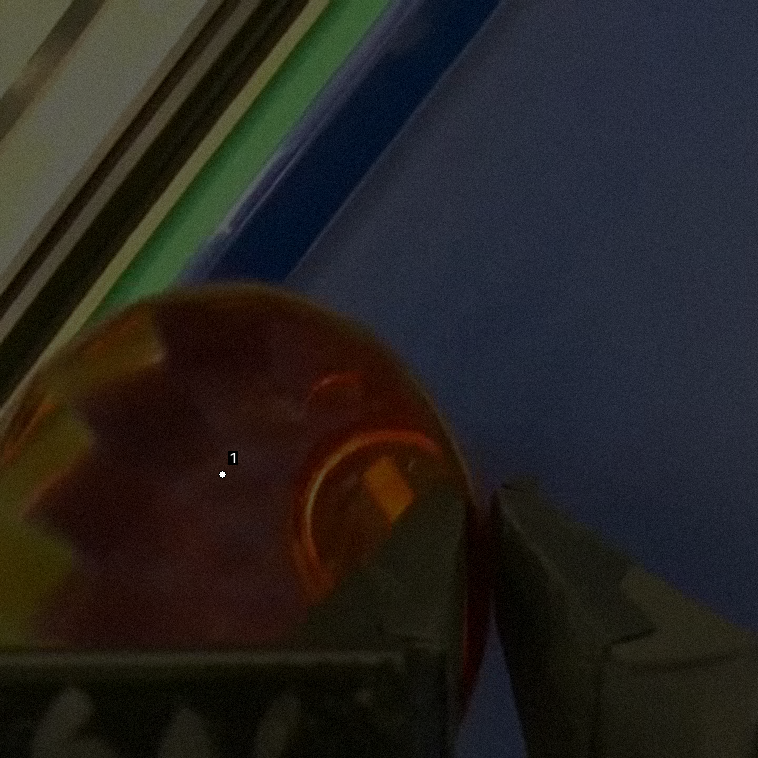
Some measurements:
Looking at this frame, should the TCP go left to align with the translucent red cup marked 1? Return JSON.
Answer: {"result": true}
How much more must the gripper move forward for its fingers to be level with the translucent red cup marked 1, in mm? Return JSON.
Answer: {"result_mm": 13}
